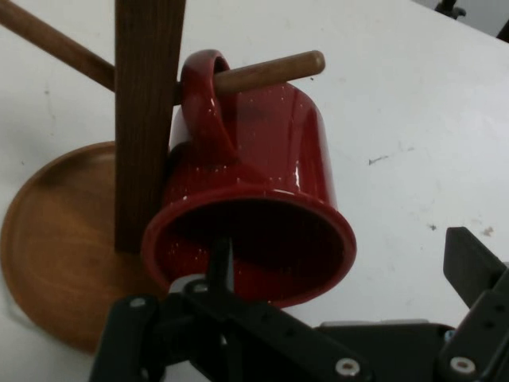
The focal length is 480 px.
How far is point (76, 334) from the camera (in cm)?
25.4
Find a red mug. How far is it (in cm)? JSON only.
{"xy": [250, 178], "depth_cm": 19.5}
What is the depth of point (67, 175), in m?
0.30
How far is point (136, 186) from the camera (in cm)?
23.3
